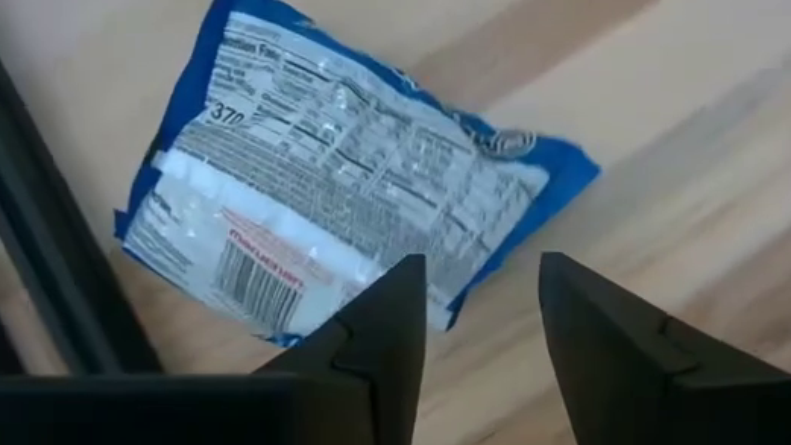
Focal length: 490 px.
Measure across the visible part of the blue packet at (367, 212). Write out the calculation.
Real size ≈ 12.2 cm
Edges: (170, 99), (484, 279)
Size in the image = √((484 - 170)² + (279 - 99)²) = 362 px
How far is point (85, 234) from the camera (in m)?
0.198
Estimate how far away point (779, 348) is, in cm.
17.8
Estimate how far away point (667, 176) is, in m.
0.185
